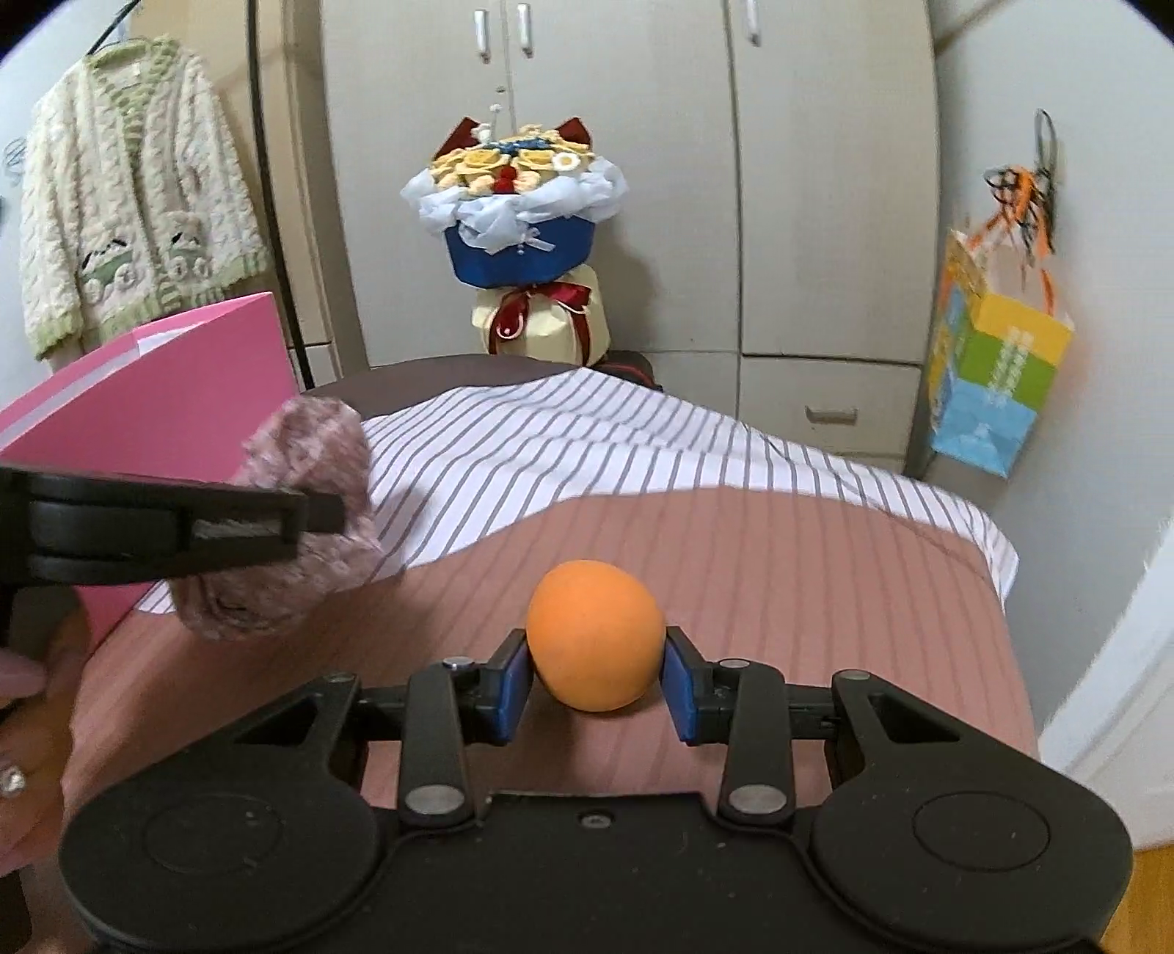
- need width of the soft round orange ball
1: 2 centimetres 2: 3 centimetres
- 2
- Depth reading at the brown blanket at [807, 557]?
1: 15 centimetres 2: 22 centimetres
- 2
